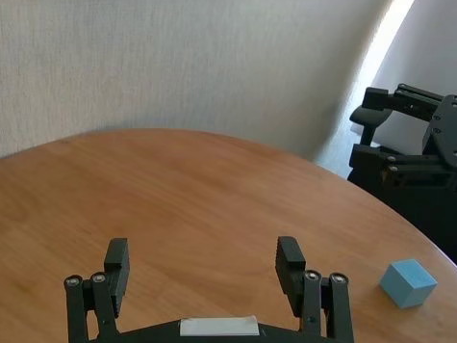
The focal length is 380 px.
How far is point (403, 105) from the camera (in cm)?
32.4
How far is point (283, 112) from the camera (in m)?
1.01
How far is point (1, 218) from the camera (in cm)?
40.3
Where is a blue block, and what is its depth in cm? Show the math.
Position in the image: (407, 282)
Edges: (392, 298), (423, 267)
Size in pixels = √((423 - 392)² + (298 - 267)²) = 44 px
Real size ≈ 4.1 cm
Distance = focal length × real size / size in pixels = 380 × 4.1 / 44 = 35.4 cm
